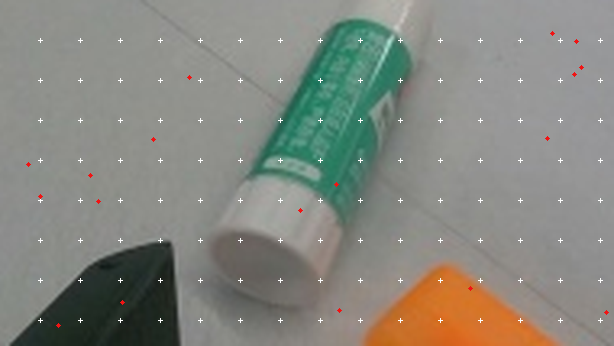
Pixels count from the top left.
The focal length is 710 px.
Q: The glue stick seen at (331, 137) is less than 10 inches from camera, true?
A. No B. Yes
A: B
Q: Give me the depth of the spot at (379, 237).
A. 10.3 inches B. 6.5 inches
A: B
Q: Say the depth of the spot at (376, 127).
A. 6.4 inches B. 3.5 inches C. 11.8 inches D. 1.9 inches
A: A
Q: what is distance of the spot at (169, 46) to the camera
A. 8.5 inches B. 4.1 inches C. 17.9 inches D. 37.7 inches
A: A
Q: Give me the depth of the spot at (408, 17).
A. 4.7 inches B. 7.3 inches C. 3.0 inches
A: B
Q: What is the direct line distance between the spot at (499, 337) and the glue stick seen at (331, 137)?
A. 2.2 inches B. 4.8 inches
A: A
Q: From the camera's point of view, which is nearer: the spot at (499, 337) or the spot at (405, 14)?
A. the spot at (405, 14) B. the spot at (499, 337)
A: B
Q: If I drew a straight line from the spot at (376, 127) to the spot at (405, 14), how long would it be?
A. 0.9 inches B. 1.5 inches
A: B
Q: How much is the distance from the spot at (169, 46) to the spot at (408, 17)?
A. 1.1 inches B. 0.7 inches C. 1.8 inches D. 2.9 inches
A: D
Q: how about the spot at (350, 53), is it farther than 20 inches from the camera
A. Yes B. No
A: B
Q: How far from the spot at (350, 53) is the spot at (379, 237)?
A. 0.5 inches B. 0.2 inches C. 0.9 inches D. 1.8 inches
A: D
